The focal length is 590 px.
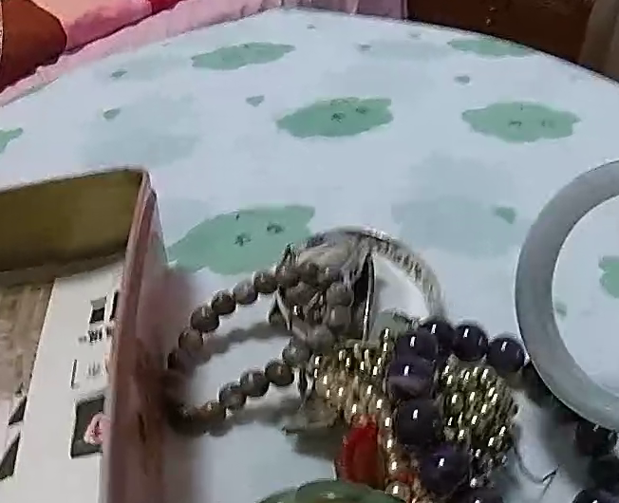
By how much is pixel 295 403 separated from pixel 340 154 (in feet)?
0.521

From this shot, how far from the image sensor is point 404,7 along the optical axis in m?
1.606

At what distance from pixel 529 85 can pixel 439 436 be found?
304mm

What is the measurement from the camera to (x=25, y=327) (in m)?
0.216

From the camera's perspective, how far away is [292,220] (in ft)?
0.864

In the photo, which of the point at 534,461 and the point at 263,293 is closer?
the point at 534,461

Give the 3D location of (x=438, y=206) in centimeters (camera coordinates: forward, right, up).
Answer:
(26.8, 5.8, 2.2)

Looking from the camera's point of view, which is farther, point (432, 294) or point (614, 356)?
point (432, 294)

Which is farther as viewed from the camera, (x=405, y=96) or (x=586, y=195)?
(x=405, y=96)

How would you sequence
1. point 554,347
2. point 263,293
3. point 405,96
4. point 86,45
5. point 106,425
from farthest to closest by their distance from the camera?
1. point 86,45
2. point 405,96
3. point 263,293
4. point 554,347
5. point 106,425

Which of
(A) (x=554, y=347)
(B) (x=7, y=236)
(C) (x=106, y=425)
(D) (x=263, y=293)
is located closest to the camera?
(C) (x=106, y=425)

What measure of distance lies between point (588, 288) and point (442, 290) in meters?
0.062

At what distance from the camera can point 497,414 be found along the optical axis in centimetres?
15.2

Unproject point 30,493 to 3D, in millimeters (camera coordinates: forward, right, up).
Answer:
(157, -90, -67)

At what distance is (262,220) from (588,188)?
156 millimetres

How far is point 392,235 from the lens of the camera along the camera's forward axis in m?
0.252

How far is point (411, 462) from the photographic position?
0.140 meters

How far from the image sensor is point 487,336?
8.05 inches

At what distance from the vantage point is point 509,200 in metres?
0.272

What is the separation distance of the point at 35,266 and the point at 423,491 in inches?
7.63

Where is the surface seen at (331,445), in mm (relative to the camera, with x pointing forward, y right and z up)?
(170, 6, -58)

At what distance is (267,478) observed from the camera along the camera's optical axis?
0.162m

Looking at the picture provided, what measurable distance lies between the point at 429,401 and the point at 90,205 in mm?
157
